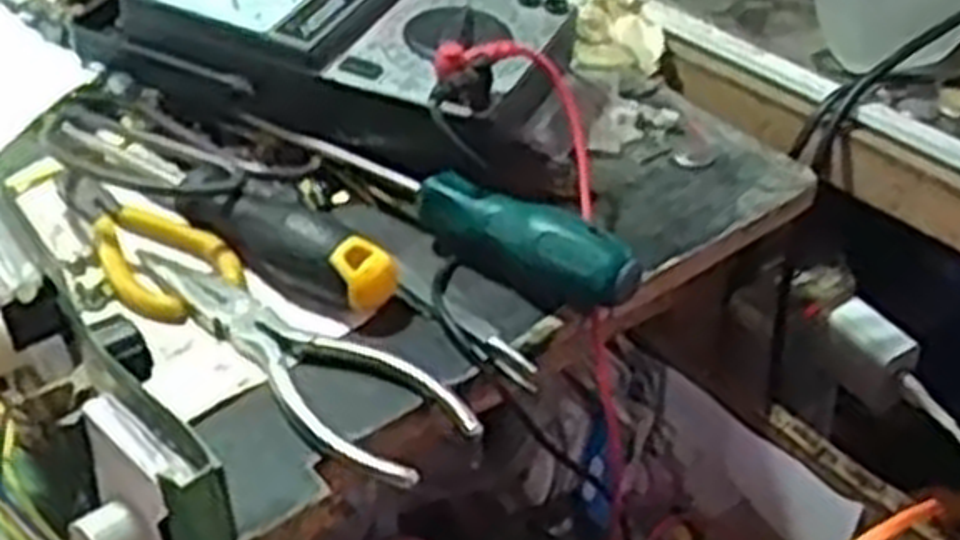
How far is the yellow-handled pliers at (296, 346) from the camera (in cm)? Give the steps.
Edge pixels: (114, 206), (471, 438)
True size across the line of sight ≈ 15.4 cm
Size in pixels = √((471 - 114)² + (438 - 206)²) = 426 px
Focal length ≈ 1290 px
Distance from the camera = focal length × true size / size in pixels = 1290 × 15.4 / 426 = 46.6 cm
